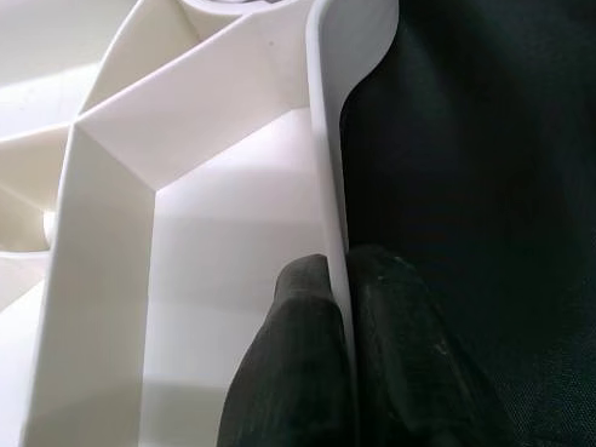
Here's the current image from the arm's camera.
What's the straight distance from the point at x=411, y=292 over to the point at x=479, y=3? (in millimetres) 103 millimeters
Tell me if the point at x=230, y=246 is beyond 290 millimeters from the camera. nope
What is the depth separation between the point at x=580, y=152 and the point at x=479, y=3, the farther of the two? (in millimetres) 22 millimeters
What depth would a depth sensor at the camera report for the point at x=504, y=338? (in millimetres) 104 millimeters
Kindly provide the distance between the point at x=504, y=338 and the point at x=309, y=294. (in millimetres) 55 millimeters
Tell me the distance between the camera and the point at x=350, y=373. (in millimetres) 64 millimeters
